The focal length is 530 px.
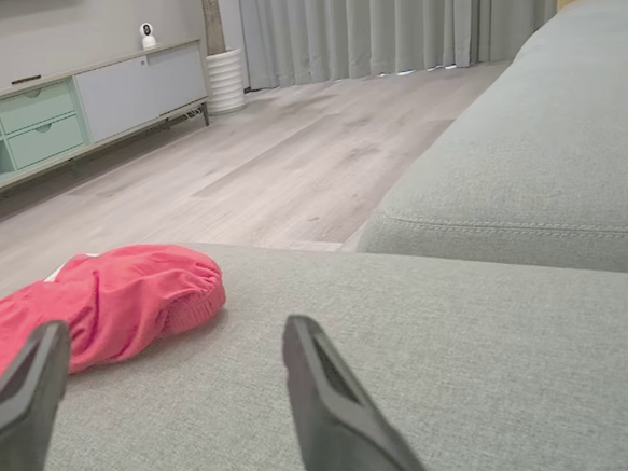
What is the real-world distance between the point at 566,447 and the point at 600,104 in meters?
0.657

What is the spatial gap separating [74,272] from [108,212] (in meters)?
1.655

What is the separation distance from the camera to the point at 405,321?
1.132 ft

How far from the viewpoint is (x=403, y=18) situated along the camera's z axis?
12.219ft

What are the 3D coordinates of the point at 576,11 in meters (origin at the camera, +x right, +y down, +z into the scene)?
(0.812, -0.707, 2.024)

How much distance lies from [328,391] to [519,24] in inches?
149.32

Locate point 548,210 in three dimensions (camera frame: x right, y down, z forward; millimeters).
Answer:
(215, -21, 581)

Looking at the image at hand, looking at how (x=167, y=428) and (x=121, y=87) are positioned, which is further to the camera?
(x=121, y=87)

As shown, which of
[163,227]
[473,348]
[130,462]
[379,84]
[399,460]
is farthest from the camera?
[379,84]

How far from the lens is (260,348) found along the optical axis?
32.8cm

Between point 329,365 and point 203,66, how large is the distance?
10.796ft

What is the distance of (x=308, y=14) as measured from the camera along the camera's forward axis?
3928 millimetres

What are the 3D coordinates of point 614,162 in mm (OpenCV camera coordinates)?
(287, -69, 620)

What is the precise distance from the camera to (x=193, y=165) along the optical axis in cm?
240.7

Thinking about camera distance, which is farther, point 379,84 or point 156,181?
point 379,84

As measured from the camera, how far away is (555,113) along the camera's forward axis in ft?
2.606

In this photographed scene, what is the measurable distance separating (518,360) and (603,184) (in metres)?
0.351

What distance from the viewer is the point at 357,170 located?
1964 mm

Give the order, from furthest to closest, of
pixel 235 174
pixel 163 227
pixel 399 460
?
1. pixel 235 174
2. pixel 163 227
3. pixel 399 460

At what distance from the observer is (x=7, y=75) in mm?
2356

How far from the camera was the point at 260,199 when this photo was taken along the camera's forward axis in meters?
1.820

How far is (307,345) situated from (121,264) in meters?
0.291
